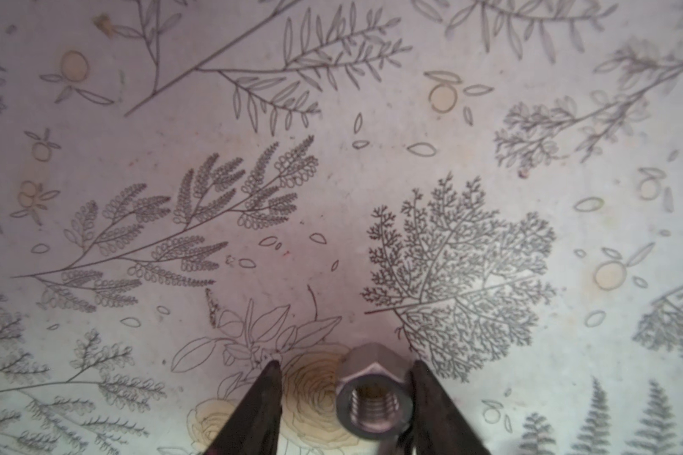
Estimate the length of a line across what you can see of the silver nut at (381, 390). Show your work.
Actual span ≈ 2.4 cm
Endpoints: (336, 392), (411, 389)
Span in the image = √((411 − 336)² + (392 − 389)²) = 75 px
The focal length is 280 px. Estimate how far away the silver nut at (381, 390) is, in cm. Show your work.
Distance = focal length × actual span ÷ span in the image = 280 × 2.4 ÷ 75 = 9.0 cm
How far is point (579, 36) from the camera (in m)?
0.076
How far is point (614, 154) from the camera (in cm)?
8.1
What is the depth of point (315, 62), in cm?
8.0
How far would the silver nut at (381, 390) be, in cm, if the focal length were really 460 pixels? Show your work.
Distance = focal length × actual span ÷ span in the image = 460 × 2.4 ÷ 75 = 14.7 cm
